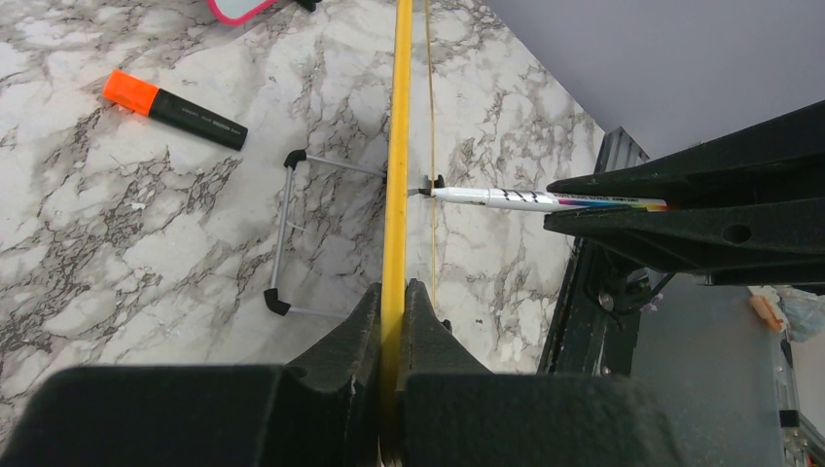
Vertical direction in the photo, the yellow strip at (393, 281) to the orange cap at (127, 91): up.
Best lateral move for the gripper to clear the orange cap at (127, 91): right.
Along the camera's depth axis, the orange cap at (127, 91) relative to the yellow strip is farther.
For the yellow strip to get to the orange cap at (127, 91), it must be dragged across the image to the left.
